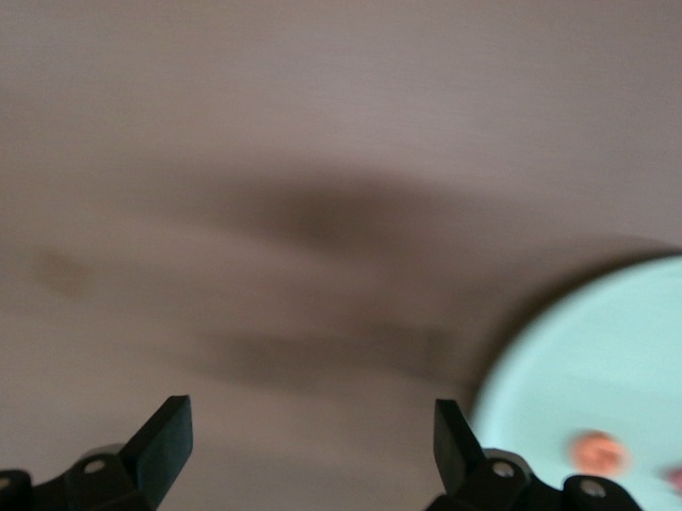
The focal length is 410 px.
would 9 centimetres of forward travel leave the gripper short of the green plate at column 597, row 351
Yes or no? no
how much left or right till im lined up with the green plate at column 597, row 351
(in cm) Roughly 14.2 centimetres to the right for the green plate at column 597, row 351.
